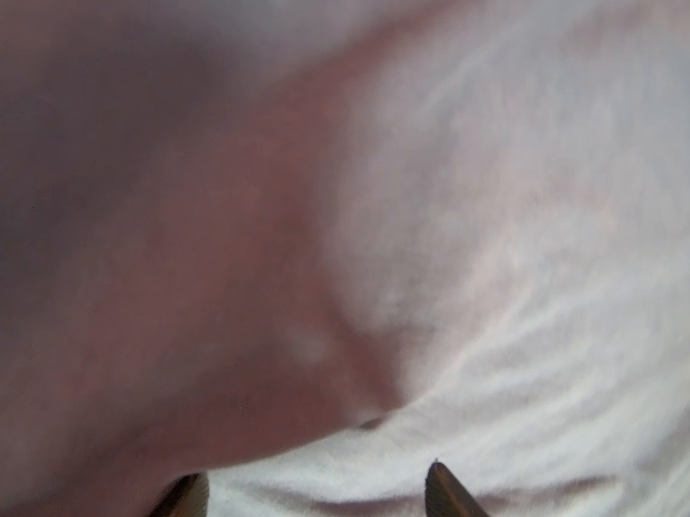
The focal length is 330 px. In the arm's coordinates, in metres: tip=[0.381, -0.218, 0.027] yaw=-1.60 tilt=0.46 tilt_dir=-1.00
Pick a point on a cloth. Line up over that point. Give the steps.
Cloth: pixel (344, 241)
Spot straight below the gripper: (301, 449)
Error right in the image: about 0.014 m
Error up in the image: about 0.062 m
Image right, in the arm's axes = (cos(yaw), sin(yaw)) = (cos(-1.60), sin(-1.60)) = (-0.029, -1.000)
Image up, in the arm's axes = (-sin(yaw), cos(yaw)) = (1.000, -0.029)
Move = error right * image right + error up * image up = 0.014 * (-0.029, -1.000) + 0.062 * (1.000, -0.029) = (0.062, -0.016) m
New position = tip + move = (0.381, -0.218) + (0.062, -0.016) = (0.443, -0.234) m
Distance to move = sqrt(0.062^2 + (-0.016)^2) = 0.064 m
Lined up to begin with (within 0.02 m)? 0.064 >= 0.02, so no
